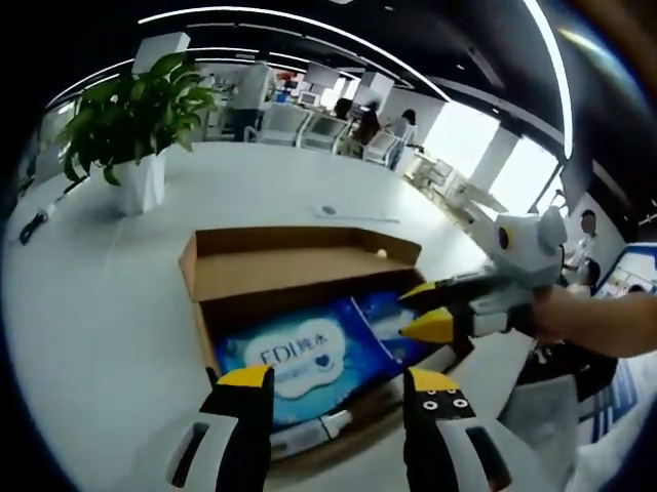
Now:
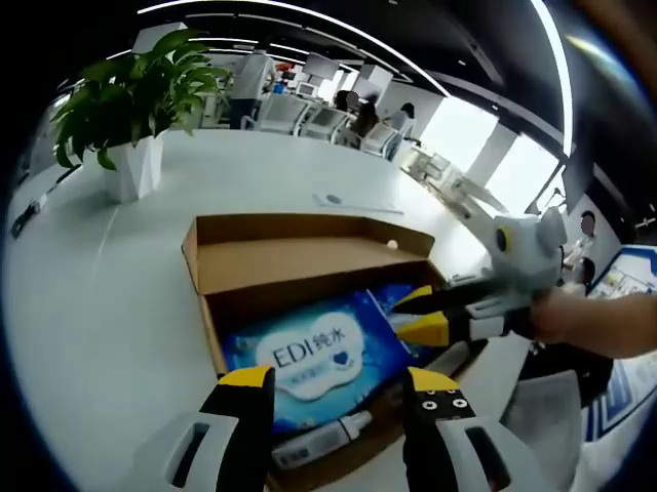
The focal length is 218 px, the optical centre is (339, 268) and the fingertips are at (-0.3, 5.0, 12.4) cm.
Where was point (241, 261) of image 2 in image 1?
[234, 272]
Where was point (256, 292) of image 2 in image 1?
[247, 299]
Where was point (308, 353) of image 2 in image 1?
[292, 356]
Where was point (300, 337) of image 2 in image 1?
[285, 341]
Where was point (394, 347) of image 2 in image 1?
[376, 352]
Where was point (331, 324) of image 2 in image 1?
[314, 329]
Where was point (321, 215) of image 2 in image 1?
[313, 227]
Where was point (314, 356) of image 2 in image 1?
[298, 358]
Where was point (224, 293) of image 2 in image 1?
[217, 300]
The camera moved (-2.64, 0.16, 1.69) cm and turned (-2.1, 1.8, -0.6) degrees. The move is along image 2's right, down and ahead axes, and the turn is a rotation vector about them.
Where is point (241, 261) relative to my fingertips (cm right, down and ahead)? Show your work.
In image 1: (234, 272)
Lens distortion: too large to triangulate
Depth by eye ≈ 20.8 cm
Right of the camera ≈ -10.0 cm
Down from the camera ≈ -0.7 cm
Offset = (right, down, depth) - fingertips = (-10.0, -0.7, 20.8) - (-0.3, 5.0, 12.4) = (-9.7, -5.7, 8.4) cm
Would closing now pinch that exact spot? no
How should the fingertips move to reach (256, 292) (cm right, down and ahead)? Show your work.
In image 1: (247, 299)
Lens distortion: too large to triangulate
Depth by eye ≈ 17.0 cm
Right of the camera ≈ -6.9 cm
Down from the camera ≈ 2.0 cm
Offset = (right, down, depth) - fingertips = (-6.9, 2.0, 17.0) - (-0.3, 5.0, 12.4) = (-6.6, -3.0, 4.6) cm
Would closing now pinch that exact spot? no
